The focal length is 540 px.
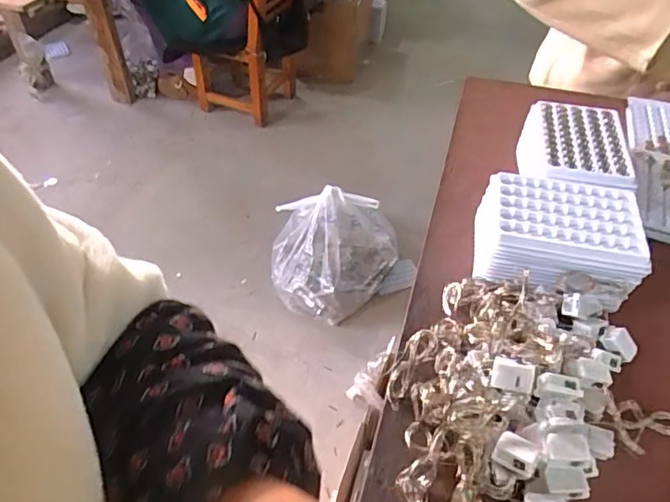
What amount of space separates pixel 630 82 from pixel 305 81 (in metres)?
1.578

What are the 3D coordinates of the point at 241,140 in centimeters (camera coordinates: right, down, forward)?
(-32.1, -37.9, 184.9)

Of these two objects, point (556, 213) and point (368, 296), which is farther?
point (368, 296)

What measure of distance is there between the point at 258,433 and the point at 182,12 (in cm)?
180.4

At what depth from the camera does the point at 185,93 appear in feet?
6.478

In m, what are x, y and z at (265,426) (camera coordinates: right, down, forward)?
(-0.031, 0.080, 0.244)

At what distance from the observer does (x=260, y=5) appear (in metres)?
1.583

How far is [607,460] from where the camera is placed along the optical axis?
1.259 feet

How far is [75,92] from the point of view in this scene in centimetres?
217.0

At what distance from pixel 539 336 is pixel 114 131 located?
191.9cm

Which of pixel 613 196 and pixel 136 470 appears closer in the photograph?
pixel 136 470

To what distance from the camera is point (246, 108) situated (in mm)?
1930

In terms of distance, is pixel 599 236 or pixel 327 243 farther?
pixel 327 243

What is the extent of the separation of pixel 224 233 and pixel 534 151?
3.743 feet

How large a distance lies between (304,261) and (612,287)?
933 millimetres

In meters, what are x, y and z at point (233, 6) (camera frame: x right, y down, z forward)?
(-0.310, -0.746, 1.635)

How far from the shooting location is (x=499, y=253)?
1.504 feet

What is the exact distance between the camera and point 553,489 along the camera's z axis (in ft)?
1.142

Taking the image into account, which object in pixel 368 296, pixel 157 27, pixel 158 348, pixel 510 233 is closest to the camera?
pixel 158 348

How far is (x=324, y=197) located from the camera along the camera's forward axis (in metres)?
1.349

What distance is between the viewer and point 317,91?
2108mm

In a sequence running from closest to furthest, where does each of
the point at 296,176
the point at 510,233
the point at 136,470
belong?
the point at 136,470
the point at 510,233
the point at 296,176

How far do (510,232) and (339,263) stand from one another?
2.966ft
